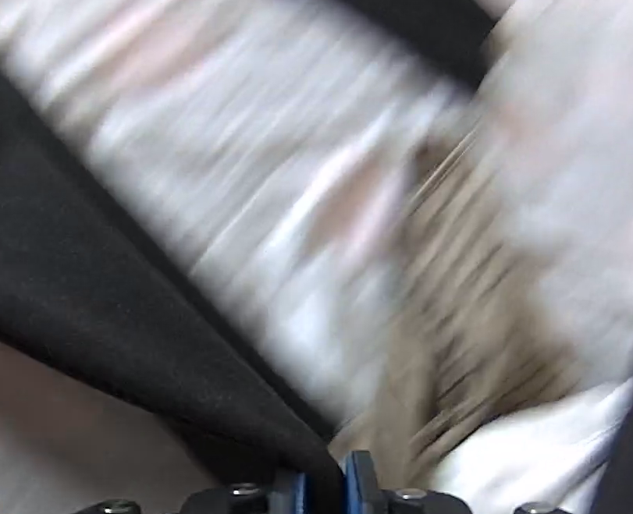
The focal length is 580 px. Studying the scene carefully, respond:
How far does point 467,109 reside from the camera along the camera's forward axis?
0.41 m

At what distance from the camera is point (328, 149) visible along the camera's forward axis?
334mm

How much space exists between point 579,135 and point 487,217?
229 millimetres

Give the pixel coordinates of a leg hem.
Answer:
(318,466)

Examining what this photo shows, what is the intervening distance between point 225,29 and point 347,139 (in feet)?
0.34

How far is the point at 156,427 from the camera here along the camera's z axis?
23.0 cm

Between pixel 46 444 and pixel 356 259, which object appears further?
pixel 356 259

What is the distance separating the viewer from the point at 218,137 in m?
0.30

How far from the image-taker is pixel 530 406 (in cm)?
29.7

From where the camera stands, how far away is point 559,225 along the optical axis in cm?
41.1

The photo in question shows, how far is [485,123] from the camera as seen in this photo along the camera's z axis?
16.35 inches

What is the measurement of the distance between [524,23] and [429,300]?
370mm

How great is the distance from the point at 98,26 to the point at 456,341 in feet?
0.86

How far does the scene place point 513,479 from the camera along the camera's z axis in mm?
235

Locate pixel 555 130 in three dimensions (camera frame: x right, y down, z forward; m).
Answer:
(0.203, -0.113, 0.460)

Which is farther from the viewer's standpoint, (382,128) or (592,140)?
(592,140)

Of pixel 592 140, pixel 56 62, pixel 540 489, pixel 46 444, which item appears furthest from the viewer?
pixel 592 140

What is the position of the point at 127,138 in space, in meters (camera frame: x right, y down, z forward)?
(-0.095, -0.061, 0.277)
